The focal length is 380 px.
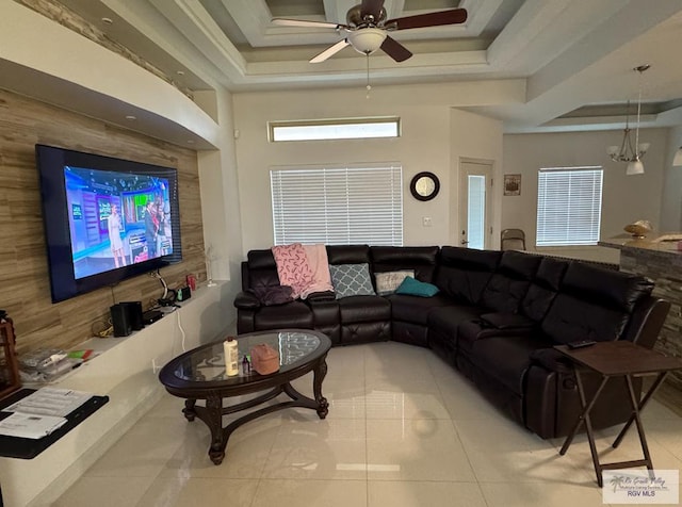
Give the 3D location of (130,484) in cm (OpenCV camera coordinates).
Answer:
(-117, 128, 209)

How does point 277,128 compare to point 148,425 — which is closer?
point 148,425

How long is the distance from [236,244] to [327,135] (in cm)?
184

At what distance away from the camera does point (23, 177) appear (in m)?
2.16

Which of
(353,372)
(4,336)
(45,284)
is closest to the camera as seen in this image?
(4,336)

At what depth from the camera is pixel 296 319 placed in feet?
12.3

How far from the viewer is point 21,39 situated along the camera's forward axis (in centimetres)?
172

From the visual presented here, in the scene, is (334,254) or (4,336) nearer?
(4,336)

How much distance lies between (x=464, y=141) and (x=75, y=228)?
441 cm

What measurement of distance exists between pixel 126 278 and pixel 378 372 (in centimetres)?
223

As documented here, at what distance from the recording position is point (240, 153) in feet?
16.2

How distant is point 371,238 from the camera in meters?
5.08

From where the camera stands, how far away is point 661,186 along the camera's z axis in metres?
6.55

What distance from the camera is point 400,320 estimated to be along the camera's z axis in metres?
3.97

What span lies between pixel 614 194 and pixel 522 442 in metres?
6.07

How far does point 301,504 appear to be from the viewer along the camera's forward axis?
6.28ft

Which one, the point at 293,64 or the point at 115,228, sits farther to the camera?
the point at 293,64

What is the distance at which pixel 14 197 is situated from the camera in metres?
2.10

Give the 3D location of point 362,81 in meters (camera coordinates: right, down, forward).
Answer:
(0.26, -2.06, 4.50)

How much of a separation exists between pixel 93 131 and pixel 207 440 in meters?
2.31

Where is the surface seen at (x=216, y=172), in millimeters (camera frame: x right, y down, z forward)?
(-1449, -951, 4395)

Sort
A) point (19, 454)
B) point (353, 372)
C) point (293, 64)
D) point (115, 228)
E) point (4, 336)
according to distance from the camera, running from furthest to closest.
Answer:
point (293, 64) > point (353, 372) > point (115, 228) > point (4, 336) > point (19, 454)

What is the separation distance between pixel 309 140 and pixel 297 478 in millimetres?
3918
